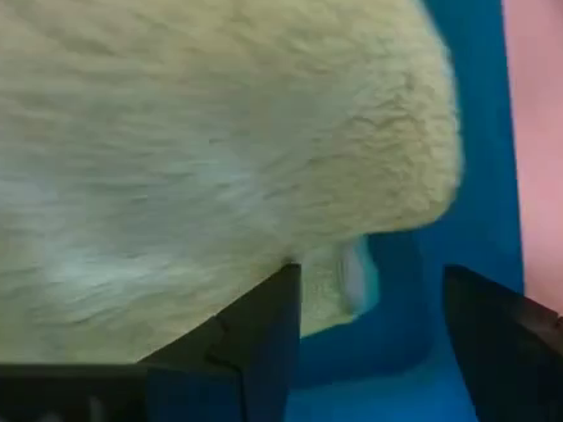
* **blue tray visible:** Yes.
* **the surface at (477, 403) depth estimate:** 8.2 centimetres.
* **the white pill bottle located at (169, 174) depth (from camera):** Not in frame.
